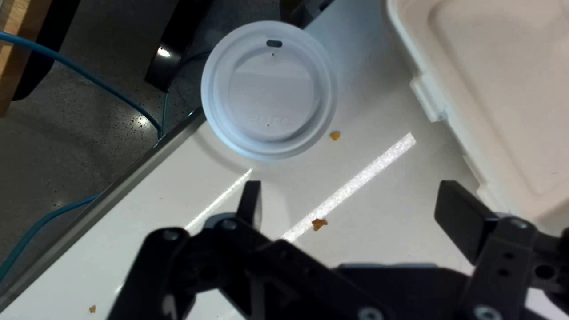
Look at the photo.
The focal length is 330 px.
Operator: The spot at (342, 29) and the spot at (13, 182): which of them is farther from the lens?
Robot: the spot at (13, 182)
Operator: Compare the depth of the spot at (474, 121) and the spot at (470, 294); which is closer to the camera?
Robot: the spot at (470, 294)
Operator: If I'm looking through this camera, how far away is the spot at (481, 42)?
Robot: 23.0 cm
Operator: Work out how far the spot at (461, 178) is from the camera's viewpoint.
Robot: 25.6 cm
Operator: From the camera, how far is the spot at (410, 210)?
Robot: 26.3 cm
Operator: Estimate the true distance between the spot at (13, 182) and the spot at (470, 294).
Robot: 145.2 cm
